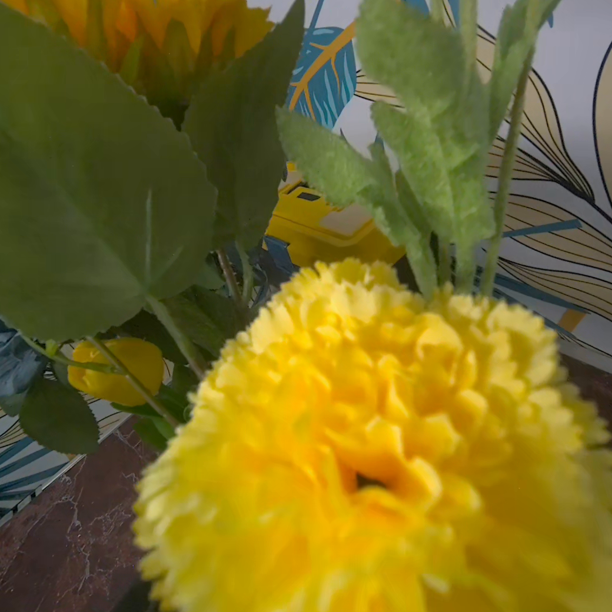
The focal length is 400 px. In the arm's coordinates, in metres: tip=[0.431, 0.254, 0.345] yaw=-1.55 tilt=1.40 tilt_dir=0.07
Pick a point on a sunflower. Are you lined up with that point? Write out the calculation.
Sunflower: at (449, 556)
Where the gripper would land if lowered straight down: below the picture
Error right in the picture ≈ 0.028 m
Error up in the picture ≈ -0.025 m, after correcting for the viewing angle (in raw pixels, the point is above the landing spot)
Picture right, in the arm's axes = (cos(yaw), sin(yaw)) = (cos(-1.55), sin(-1.55)) = (0.021, -1.000)
Picture up, in the arm's axes = (-sin(yaw), cos(yaw)) = (1.000, 0.021)
Move = error right * picture right + error up * picture up = 0.028 * (0.021, -1.000) + (-0.025) * (1.000, 0.021) = (-0.024, -0.029) m
Target = tip + move = (0.431, 0.254) + (-0.024, -0.029) = (0.407, 0.225) m
Distance to move = sqrt((-0.024)^2 + (-0.029)^2) = 0.038 m
Lined up (within 0.02 m)? 0.038 >= 0.02, so no
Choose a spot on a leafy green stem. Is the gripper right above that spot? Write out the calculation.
Leafy green stem: at (139, 387)
Where the gripper would land if lowered straight down: below the picture
Error right in the picture ≈ -0.104 m
Error up in the picture ≈ 0.088 m
Picture right, in the arm's axes = (cos(yaw), sin(yaw)) = (cos(-1.55), sin(-1.55)) = (0.021, -1.000)
Picture up, in the arm's axes = (-sin(yaw), cos(yaw)) = (1.000, 0.021)
Move = error right * picture right + error up * picture up = -0.104 * (0.021, -1.000) + 0.088 * (1.000, 0.021) = (0.086, 0.106) m
Target = tip + move = (0.431, 0.254) + (0.086, 0.106) = (0.517, 0.360) m
Distance to move = sqrt(0.086^2 + 0.106^2) = 0.136 m
Lined up (within 0.02 m)? 0.136 >= 0.02, so no
